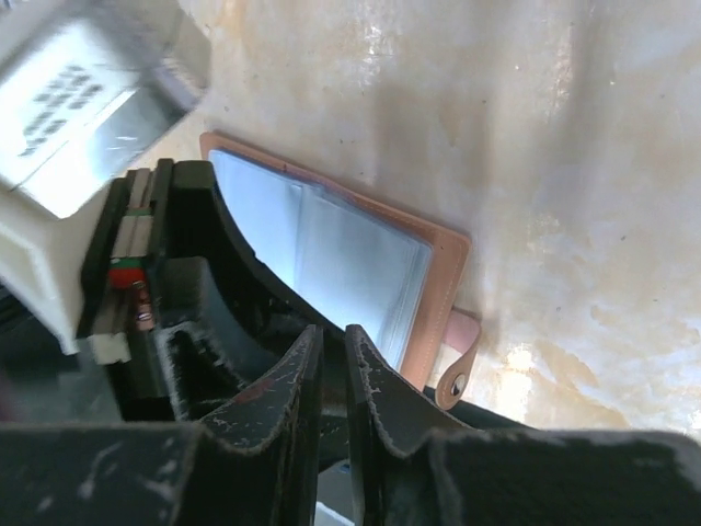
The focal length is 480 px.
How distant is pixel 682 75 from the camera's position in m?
0.141

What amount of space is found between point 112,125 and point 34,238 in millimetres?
28

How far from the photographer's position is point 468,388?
240 mm

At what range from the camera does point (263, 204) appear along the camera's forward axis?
25.2 cm

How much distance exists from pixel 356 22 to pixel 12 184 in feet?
0.479

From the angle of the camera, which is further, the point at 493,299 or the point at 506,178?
the point at 493,299

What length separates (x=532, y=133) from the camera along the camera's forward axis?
171 millimetres

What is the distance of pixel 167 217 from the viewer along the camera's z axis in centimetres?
13.2

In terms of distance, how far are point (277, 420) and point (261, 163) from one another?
0.617ft

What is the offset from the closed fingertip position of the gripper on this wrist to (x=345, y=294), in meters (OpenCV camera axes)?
(0.003, -0.006, 0.091)

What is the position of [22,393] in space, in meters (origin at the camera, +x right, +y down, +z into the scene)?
(-0.085, 0.034, 0.120)

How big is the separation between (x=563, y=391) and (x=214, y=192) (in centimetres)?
17.1

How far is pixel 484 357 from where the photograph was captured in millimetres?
226

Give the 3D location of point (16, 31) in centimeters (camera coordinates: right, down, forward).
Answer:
(-5.4, -3.8, 7.6)

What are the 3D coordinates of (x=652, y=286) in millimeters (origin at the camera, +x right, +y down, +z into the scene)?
(109, 9, 171)

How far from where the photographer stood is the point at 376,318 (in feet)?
0.770

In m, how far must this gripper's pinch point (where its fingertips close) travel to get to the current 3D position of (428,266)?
0.078

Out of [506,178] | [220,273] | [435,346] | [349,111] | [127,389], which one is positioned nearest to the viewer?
[127,389]

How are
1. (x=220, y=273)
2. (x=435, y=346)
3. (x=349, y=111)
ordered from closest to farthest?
1. (x=220, y=273)
2. (x=349, y=111)
3. (x=435, y=346)

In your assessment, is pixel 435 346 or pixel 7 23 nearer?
pixel 7 23

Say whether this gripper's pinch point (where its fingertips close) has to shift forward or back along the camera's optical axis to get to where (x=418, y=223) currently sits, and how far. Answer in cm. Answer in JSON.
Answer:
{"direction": "forward", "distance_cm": 6.2}

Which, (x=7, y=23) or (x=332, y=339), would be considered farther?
(x=332, y=339)

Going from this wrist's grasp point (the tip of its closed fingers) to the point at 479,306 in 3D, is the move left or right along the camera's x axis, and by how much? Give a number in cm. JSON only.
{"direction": "right", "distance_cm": 6.3}

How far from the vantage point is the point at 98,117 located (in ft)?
0.280

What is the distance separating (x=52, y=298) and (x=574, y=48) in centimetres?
16.5

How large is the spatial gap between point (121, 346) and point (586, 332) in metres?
0.171

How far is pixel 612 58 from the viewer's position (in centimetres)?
14.9
